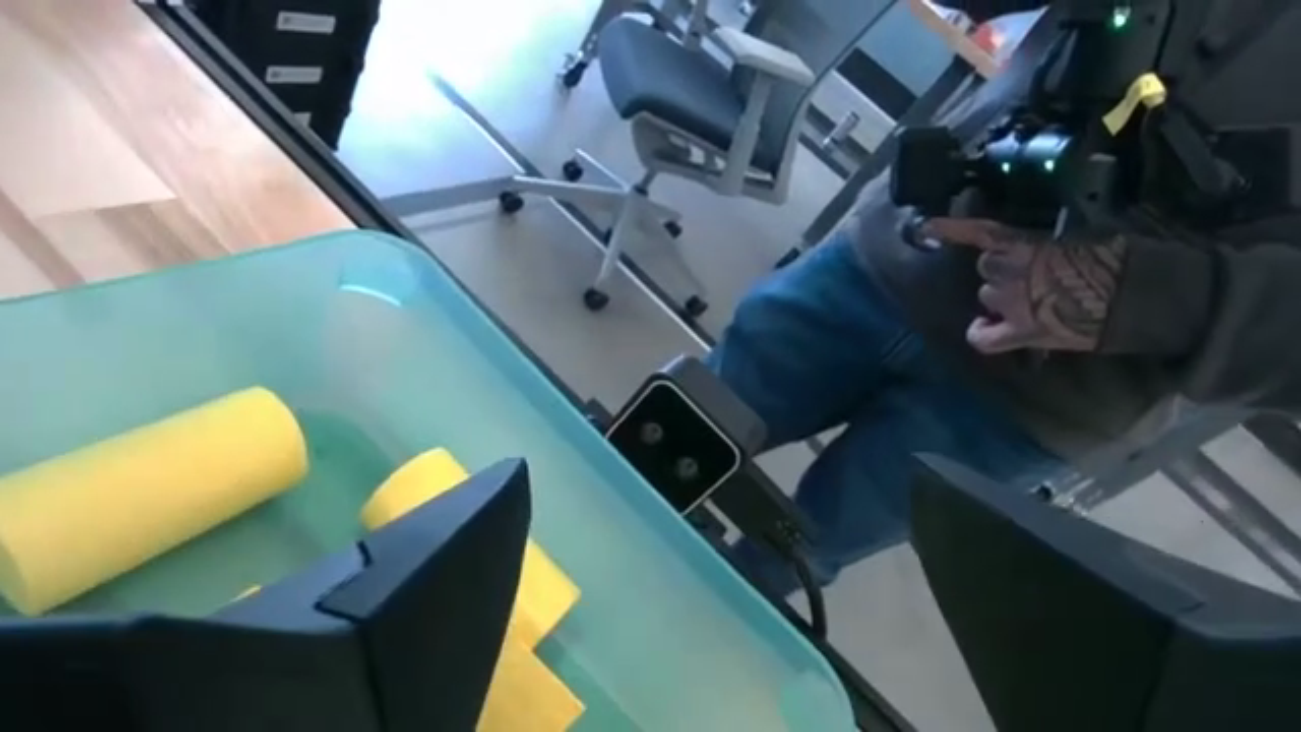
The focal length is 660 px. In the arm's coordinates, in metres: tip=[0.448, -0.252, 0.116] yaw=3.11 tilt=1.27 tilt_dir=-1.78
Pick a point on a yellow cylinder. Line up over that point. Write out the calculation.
Yellow cylinder: at (149, 495)
Where the gripper would land: (514, 700)
Offset right in the image ≈ -0.093 m
Offset up in the image ≈ 0.022 m
Image right, in the arm's axes = (cos(yaw), sin(yaw)) = (cos(3.11), sin(3.11)) = (-1.000, 0.032)
Image up, in the arm's axes = (-sin(yaw), cos(yaw)) = (-0.032, -1.000)
Move = offset right × image right + offset up × image up = -0.093 × (-1.000, 0.032) + 0.022 × (-0.032, -1.000) = (0.092, -0.025) m
Goal = tip + move = (0.448, -0.252) + (0.092, -0.025) = (0.540, -0.277) m
Distance to move = √(0.092² + (-0.025)²) = 0.095 m
Lined up before moving (within 0.02 m)? 0.095 ≥ 0.02, so no
